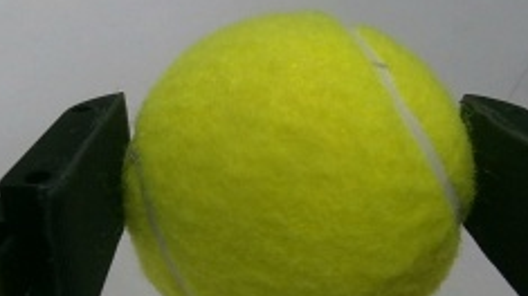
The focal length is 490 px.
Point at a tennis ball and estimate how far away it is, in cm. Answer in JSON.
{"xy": [297, 176], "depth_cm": 7.8}
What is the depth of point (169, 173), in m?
0.087
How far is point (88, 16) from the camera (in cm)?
26.9
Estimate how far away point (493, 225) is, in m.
0.097
